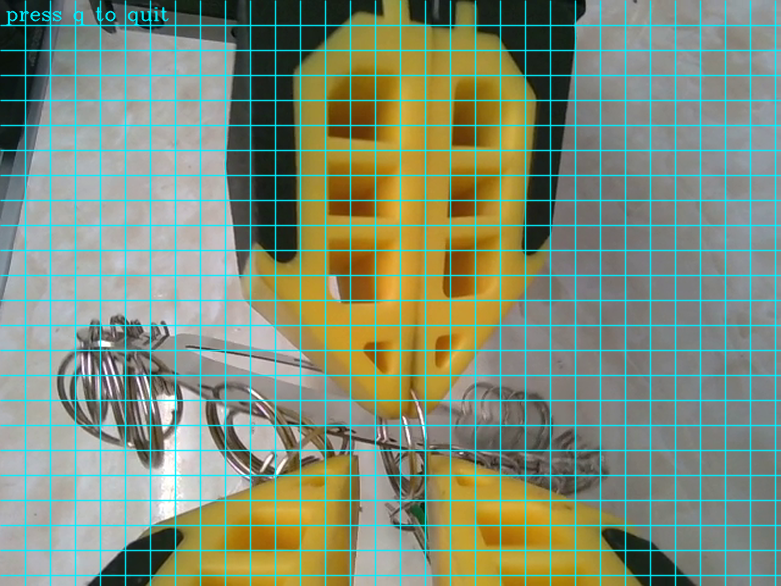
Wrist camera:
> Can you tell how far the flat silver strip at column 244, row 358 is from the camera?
9.2 inches.
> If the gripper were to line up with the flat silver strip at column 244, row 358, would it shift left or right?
Left.
